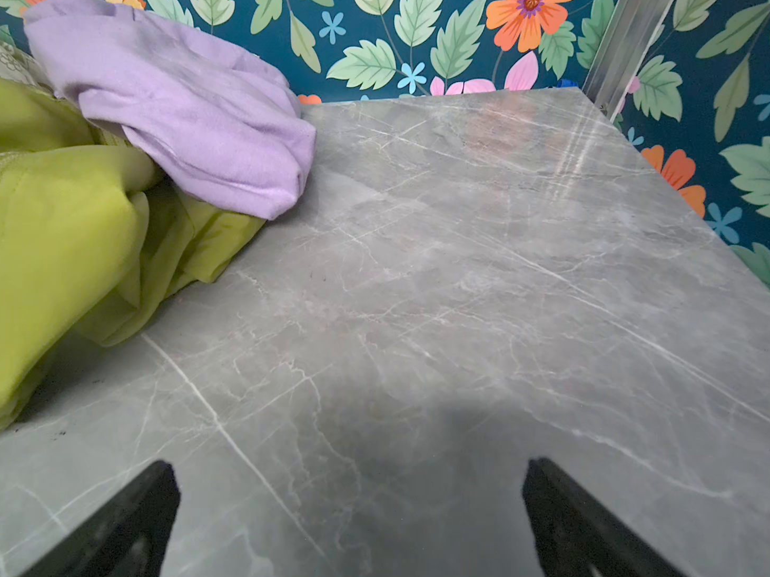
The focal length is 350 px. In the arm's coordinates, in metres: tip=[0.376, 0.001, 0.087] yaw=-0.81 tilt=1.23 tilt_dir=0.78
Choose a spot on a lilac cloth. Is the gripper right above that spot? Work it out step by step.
Lilac cloth: at (200, 103)
Spot straight below the gripper: (354, 533)
Offset right in the image ≈ -0.079 m
Offset up in the image ≈ 0.178 m
Image right, in the arm's axes = (cos(yaw), sin(yaw)) = (cos(-0.81), sin(-0.81)) = (0.689, -0.724)
Image up, in the arm's axes = (-sin(yaw), cos(yaw)) = (0.724, 0.689)
Move = offset right × image right + offset up × image up = -0.079 × (0.689, -0.724) + 0.178 × (0.724, 0.689) = (0.074, 0.180) m
New position = tip + move = (0.376, 0.001) + (0.074, 0.180) = (0.450, 0.181) m
Distance to move = √(0.074² + 0.180²) = 0.195 m
Lined up (within 0.02 m)? 0.195 ≥ 0.02, so no
